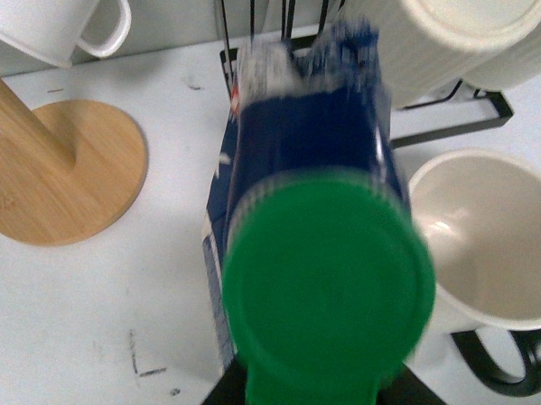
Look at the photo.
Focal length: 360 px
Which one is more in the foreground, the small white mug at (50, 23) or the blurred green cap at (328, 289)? The blurred green cap, it seems.
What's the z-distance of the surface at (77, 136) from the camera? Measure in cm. Estimated at 28.1 centimeters.
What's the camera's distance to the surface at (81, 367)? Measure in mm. It's about 223 millimeters away.
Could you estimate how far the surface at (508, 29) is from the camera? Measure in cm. Its depth is about 15.2 centimeters.
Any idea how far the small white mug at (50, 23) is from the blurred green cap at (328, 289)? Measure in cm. approx 19.6 centimeters
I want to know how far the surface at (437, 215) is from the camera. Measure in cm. The depth is 25.6 centimeters.
